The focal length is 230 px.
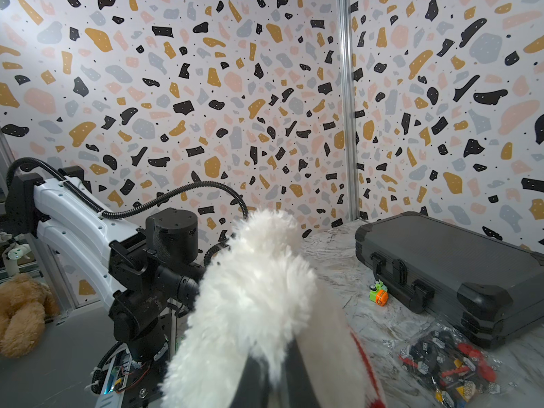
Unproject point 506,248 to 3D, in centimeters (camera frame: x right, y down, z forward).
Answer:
(46.9, 8.2, 45.6)

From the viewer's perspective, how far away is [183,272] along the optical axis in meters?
0.33

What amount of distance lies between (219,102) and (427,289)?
2.372 feet

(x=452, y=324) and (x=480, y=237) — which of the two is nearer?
(x=452, y=324)

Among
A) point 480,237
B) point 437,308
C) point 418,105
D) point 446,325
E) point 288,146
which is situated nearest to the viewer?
point 446,325

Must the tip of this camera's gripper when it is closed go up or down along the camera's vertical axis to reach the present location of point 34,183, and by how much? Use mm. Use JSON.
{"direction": "up", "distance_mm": 80}

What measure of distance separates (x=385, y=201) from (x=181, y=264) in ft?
2.46

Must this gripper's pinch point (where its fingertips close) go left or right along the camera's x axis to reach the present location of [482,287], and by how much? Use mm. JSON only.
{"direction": "right", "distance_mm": 342}

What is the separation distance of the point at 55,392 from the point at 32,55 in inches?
27.63

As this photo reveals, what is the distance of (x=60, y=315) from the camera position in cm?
64.4

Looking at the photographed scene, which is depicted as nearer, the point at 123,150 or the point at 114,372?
the point at 114,372

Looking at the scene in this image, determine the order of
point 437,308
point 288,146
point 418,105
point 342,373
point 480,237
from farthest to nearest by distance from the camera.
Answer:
1. point 288,146
2. point 418,105
3. point 480,237
4. point 437,308
5. point 342,373

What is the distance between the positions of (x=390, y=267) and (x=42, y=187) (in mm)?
678

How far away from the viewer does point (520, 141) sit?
473 millimetres

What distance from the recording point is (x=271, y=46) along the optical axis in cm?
76.8

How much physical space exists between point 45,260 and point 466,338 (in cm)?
96.4

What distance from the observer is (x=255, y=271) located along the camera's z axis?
87 mm

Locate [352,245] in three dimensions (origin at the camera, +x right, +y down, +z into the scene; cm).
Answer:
(26.5, 12.8, 75.2)

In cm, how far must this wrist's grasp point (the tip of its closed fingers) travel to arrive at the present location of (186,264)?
26.5

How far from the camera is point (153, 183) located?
71.0 centimetres

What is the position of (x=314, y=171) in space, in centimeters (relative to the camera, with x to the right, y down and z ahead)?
(16.8, -11.9, 90.0)

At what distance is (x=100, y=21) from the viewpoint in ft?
1.97

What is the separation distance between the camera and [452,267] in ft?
1.40

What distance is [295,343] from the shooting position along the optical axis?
0.07m

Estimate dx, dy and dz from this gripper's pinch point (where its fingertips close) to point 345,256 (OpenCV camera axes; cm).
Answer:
(22.6, 10.0, 60.7)

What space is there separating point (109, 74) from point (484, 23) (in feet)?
2.99

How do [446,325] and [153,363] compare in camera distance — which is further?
[153,363]
